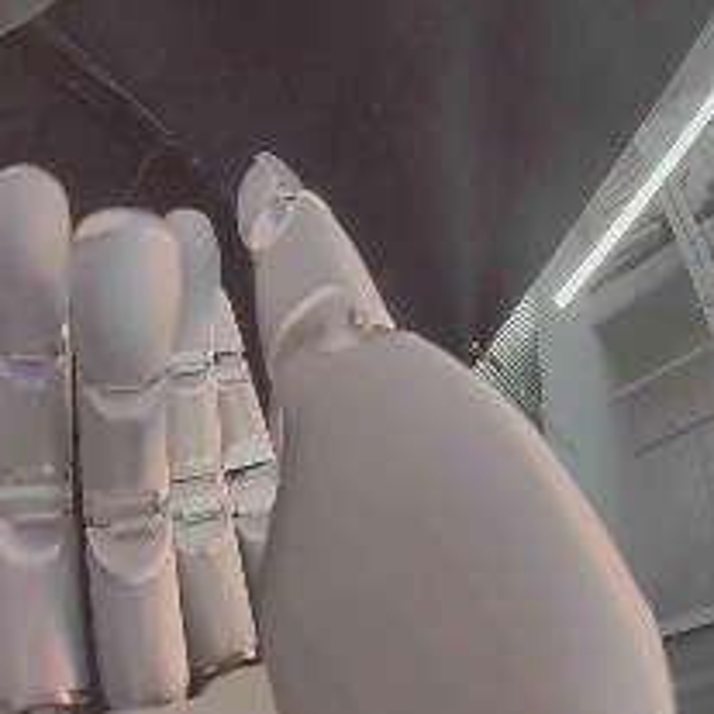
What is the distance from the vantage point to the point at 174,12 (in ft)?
2.901

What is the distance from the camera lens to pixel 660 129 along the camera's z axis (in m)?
2.764

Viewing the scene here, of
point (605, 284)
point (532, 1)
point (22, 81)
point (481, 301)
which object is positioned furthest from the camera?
point (605, 284)

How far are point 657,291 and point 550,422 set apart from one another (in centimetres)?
136.8

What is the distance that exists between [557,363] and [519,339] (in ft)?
1.545

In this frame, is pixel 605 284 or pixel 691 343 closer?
pixel 691 343

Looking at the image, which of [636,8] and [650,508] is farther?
[650,508]

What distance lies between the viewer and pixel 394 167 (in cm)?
117.5

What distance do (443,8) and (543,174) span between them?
48.7 cm

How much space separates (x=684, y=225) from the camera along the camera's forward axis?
2.273 meters

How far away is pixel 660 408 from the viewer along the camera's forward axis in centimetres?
252.4

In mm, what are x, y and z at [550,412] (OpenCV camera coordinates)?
(962, 214, 2203)

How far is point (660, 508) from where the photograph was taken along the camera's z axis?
2.312 meters

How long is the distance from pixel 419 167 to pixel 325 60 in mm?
332

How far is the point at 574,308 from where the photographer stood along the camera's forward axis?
2.880 m

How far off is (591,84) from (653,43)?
0.237m

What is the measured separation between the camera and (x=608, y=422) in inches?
104.35

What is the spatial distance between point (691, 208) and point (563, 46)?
2432mm

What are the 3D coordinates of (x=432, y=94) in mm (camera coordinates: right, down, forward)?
(190, -522, 1087)

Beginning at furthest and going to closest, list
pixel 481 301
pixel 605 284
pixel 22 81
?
pixel 605 284, pixel 481 301, pixel 22 81

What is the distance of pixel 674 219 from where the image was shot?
7.693ft

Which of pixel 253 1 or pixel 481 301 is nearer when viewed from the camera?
pixel 253 1

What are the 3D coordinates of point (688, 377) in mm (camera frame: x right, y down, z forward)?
(2022, 85, 2436)
